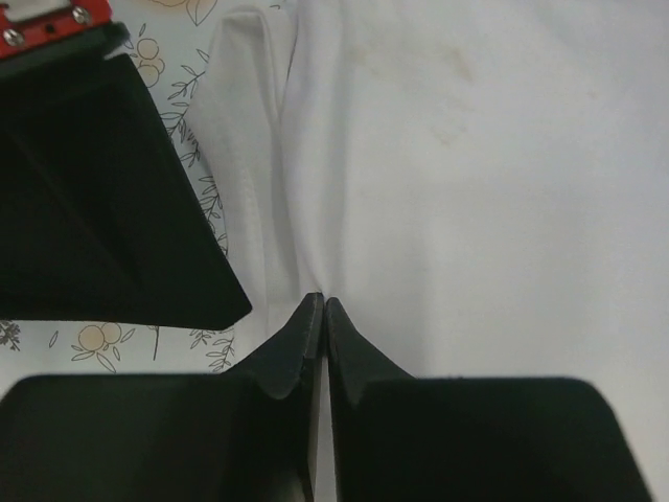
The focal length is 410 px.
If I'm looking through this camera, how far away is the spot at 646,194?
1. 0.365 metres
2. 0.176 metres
2.
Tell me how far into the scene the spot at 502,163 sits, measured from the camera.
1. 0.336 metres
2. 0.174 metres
2.
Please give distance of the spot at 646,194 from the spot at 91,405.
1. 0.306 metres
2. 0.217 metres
2.
